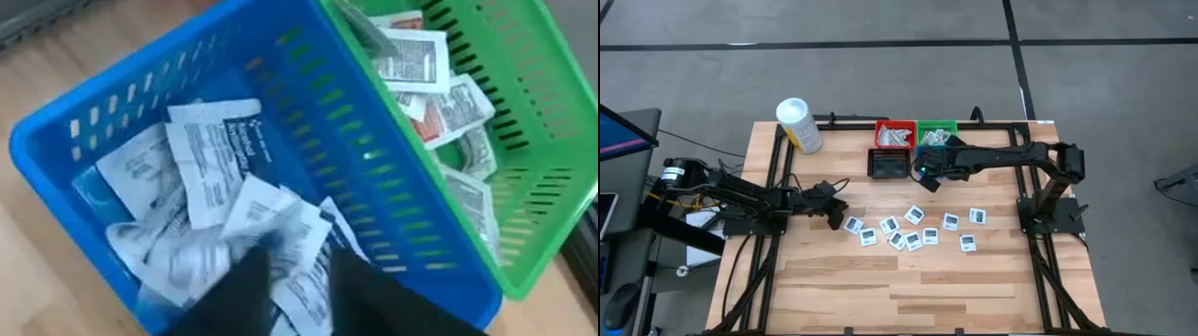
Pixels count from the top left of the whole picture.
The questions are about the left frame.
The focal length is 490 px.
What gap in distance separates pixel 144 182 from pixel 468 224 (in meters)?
0.125

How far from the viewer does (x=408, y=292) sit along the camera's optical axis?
8.3 cm

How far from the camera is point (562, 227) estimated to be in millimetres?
220

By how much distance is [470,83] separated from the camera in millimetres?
270

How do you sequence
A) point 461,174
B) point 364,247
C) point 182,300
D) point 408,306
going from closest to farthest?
1. point 408,306
2. point 182,300
3. point 364,247
4. point 461,174

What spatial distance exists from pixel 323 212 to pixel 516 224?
0.094 meters

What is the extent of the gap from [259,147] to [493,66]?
135 millimetres

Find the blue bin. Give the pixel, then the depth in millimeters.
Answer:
(374, 195), 209 millimeters

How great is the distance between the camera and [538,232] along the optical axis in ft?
0.739

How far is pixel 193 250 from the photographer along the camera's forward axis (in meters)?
0.180

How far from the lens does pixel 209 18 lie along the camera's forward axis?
15.3cm

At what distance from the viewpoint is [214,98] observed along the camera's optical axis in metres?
0.208

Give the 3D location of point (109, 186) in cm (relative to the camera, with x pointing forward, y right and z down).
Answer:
(18.0, -7.2, 0.7)

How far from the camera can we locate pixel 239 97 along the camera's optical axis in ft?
0.702

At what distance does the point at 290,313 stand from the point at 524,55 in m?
0.170

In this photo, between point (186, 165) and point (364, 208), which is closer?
point (186, 165)

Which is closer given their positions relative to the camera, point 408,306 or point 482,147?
point 408,306

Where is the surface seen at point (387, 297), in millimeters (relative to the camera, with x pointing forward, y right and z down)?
(80, 14, 21)
